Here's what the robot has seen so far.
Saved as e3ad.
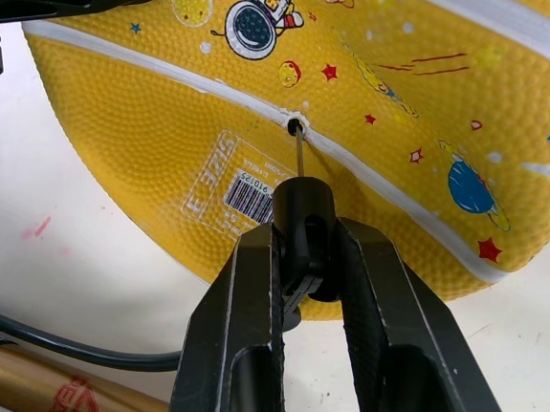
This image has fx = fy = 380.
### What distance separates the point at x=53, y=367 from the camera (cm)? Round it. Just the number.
19

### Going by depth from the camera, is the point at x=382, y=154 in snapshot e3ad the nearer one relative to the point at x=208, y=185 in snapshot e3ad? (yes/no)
Yes

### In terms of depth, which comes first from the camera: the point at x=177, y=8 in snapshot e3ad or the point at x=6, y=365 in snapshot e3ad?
point at x=177, y=8 in snapshot e3ad

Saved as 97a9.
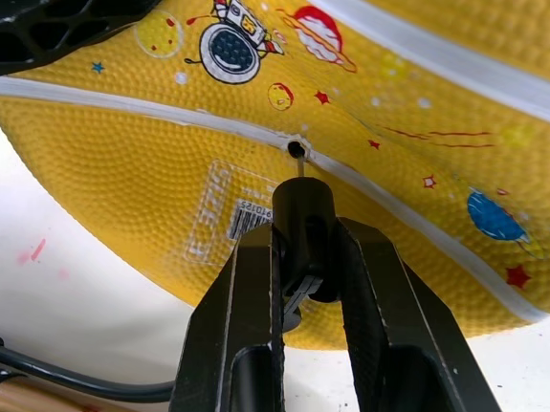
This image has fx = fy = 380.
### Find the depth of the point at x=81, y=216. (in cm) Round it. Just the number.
11

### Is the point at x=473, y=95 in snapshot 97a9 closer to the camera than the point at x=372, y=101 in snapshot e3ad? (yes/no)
Yes

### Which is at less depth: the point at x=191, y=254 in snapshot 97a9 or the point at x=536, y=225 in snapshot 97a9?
point at x=536, y=225 in snapshot 97a9

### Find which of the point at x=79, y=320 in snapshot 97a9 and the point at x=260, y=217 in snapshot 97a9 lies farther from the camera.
point at x=79, y=320 in snapshot 97a9

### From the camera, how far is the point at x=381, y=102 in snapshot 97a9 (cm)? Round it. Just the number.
7

